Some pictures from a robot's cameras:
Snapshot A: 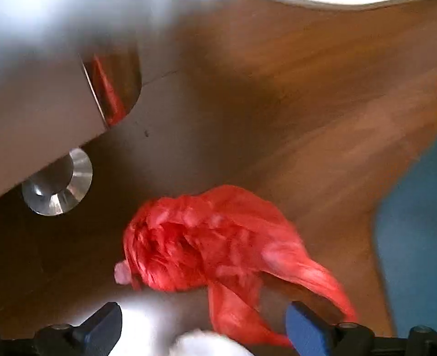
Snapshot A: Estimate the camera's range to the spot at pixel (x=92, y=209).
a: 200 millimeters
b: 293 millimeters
b
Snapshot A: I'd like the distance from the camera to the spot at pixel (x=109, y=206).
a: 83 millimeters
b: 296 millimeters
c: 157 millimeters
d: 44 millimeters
b
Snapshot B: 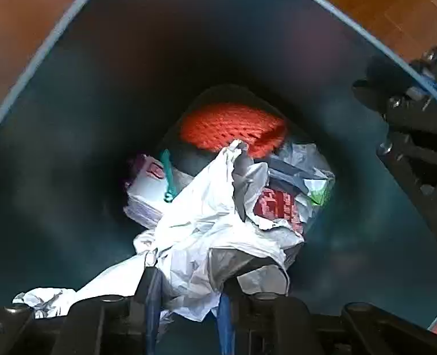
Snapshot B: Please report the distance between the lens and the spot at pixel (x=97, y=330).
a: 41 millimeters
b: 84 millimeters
b
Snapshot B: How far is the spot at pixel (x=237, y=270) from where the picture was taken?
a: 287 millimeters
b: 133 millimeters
b
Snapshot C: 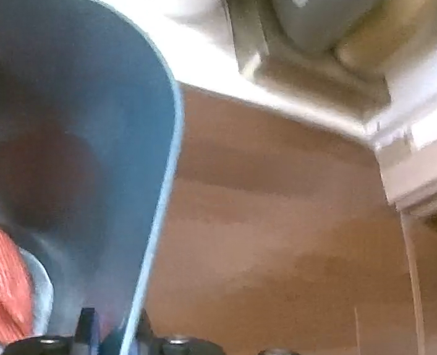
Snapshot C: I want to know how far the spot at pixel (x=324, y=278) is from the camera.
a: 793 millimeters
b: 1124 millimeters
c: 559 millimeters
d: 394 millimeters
c
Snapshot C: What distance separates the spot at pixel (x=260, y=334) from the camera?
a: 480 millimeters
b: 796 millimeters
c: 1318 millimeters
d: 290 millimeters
a
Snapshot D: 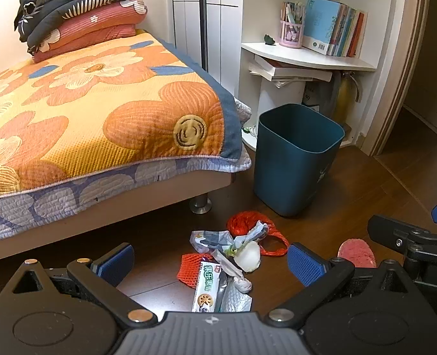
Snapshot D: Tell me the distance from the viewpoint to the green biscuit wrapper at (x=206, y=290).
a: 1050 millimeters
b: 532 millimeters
b
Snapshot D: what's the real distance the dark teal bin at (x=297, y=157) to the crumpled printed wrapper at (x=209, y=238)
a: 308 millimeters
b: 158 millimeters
a
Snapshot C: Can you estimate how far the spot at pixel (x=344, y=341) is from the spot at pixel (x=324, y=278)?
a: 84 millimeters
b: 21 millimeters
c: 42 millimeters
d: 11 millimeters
a
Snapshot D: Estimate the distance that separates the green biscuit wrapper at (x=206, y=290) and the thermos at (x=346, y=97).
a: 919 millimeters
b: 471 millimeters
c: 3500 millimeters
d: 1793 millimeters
a
